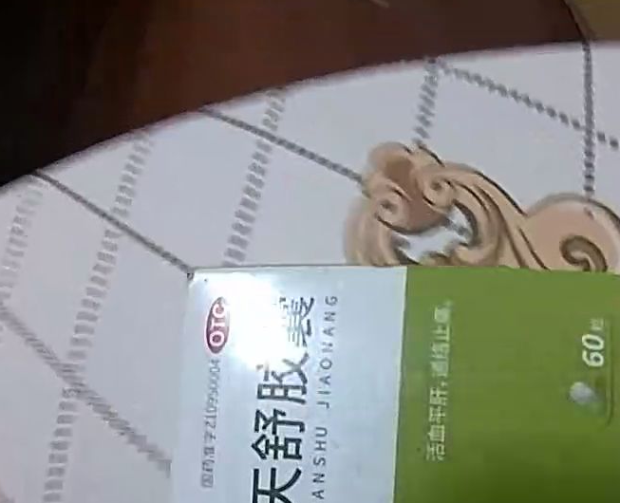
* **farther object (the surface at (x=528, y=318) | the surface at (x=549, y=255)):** The surface at (x=549, y=255).
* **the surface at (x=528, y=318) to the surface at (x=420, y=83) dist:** 6.0 in.
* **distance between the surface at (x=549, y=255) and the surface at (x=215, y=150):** 5.1 in.
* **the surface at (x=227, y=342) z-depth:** 3.5 in.
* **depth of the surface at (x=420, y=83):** 8.3 in.
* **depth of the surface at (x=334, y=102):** 8.6 in.
